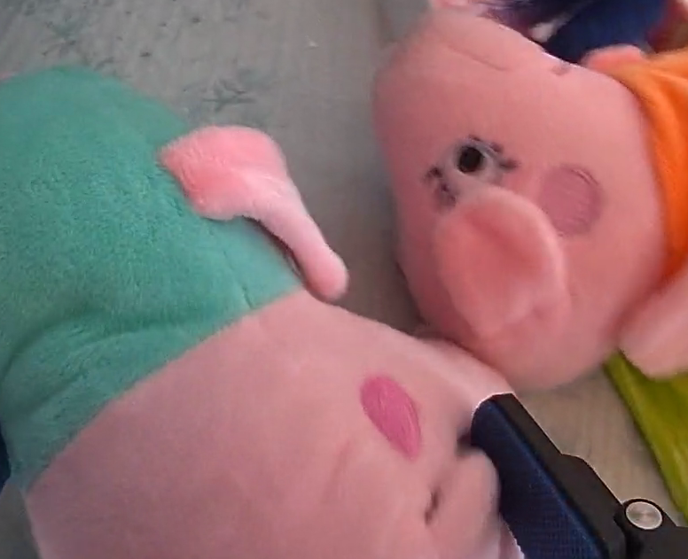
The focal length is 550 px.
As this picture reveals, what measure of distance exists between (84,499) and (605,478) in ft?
0.532

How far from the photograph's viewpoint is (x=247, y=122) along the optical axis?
176mm

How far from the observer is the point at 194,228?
0.295ft

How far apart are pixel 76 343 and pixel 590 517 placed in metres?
0.086

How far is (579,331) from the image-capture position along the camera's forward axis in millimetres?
135

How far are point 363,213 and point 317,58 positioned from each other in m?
0.069

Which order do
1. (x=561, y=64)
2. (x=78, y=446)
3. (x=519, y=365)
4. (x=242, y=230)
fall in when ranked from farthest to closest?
1. (x=519, y=365)
2. (x=561, y=64)
3. (x=242, y=230)
4. (x=78, y=446)

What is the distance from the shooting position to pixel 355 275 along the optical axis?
0.539 ft

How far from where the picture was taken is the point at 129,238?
85mm

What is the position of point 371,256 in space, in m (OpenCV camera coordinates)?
(0.008, -0.007, 0.169)

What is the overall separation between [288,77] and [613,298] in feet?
0.439

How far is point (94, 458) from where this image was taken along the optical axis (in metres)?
0.073

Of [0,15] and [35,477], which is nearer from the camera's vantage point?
[35,477]

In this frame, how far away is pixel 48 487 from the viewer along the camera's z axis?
2.94 inches

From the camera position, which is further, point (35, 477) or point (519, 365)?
point (519, 365)

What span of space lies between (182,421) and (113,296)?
0.024 m

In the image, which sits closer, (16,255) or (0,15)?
(16,255)

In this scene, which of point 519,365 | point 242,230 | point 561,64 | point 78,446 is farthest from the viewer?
point 519,365

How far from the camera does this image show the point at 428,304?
0.478 ft

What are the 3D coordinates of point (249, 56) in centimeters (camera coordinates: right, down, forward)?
(-3.3, -8.3, 18.8)

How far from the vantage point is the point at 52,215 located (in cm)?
8.3

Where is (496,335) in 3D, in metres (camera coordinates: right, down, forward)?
(0.040, 0.015, 0.139)

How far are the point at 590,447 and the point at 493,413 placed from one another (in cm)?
9.1
